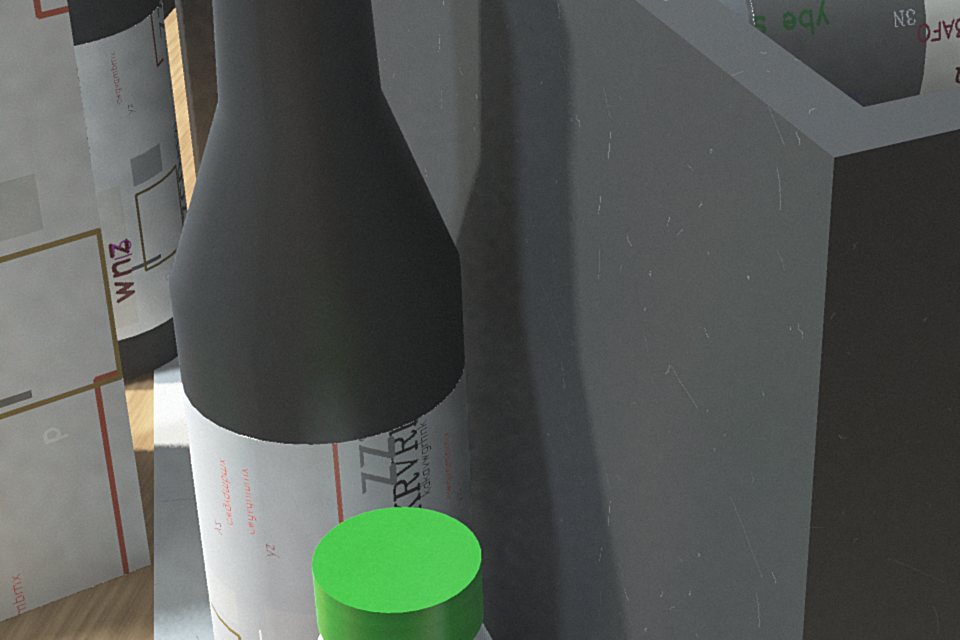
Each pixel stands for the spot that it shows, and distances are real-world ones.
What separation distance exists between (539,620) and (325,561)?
96mm

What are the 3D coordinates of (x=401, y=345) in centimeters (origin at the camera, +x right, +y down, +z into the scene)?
(-1.5, 0.5, 39.9)

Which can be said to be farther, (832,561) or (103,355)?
(103,355)

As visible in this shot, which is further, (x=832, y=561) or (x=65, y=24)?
(x=65, y=24)

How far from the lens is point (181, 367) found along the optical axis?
1.368ft

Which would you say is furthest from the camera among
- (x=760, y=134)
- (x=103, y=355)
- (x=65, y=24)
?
(x=103, y=355)

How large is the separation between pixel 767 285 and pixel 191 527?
0.305 metres

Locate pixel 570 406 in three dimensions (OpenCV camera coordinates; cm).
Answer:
(1.8, 1.7, 39.3)

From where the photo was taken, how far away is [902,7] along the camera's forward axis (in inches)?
15.24

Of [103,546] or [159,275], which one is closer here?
[103,546]

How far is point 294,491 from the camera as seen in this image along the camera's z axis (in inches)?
16.13

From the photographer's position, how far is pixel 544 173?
378 mm

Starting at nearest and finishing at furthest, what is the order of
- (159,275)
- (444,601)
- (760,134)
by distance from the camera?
1. (760,134)
2. (444,601)
3. (159,275)

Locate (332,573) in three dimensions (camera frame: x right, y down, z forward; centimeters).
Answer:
(-2.6, 4.4, 35.5)

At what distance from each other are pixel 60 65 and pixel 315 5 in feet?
0.418

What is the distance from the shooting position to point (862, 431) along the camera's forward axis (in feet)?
0.986

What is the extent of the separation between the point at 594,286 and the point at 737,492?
0.056 metres

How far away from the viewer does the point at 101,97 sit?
590 mm

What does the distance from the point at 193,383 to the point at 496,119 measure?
0.270 ft

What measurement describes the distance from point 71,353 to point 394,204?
0.153 metres

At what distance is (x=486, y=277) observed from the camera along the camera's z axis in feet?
1.388

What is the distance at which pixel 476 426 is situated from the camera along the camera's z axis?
1.488 ft

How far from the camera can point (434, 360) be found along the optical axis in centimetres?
40.8
